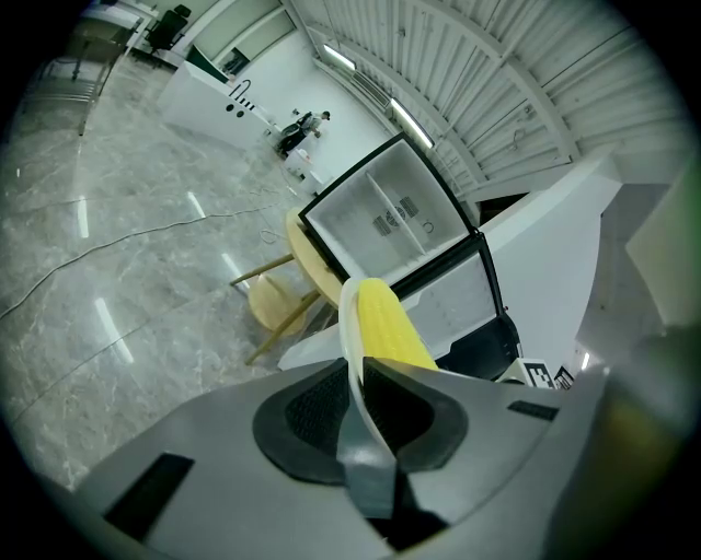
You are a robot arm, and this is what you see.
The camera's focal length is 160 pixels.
Tell me the distance from the viewpoint to the spot at 381,371. Tell me briefly.
It's about 3.5 in away.
Tell me the distance from the viewpoint to the spot at 455,220. Tell me briefly.
It's about 19.0 in away.
Tell me the distance from the viewpoint to the spot at 447,177. Tell me briefly.
It's about 114.4 in away.
Tell me the distance from the viewpoint to the spot at 405,171. Tell me briefly.
It's about 22.4 in away.
Tell me the distance from the viewpoint to the spot at 238,188. Tell me briefly.
It's about 56.3 in away.
Tell me the distance from the viewpoint to the spot at 332,139. Tell me briefly.
It's about 131.6 in away.
Let me know whether the spot at 382,158 is farther from the camera than 30 in.
Nope.
Next, the distance between the spot at 405,171 and the spot at 455,220. Tell me briefly.
~11.0 in
